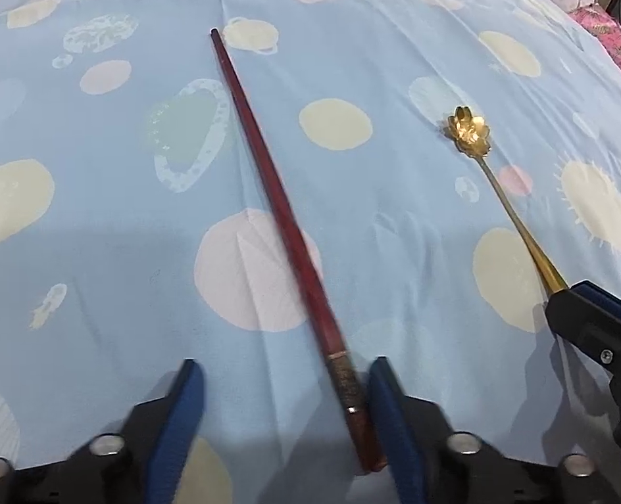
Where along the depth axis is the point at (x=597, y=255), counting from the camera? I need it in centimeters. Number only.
17.1
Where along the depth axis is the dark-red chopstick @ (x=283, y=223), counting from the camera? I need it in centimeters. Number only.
15.4
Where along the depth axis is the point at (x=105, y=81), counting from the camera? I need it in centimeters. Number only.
18.5
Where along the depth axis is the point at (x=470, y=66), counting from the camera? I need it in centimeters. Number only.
23.3
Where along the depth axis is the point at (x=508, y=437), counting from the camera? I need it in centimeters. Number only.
12.2
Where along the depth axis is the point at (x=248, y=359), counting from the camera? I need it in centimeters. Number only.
12.6
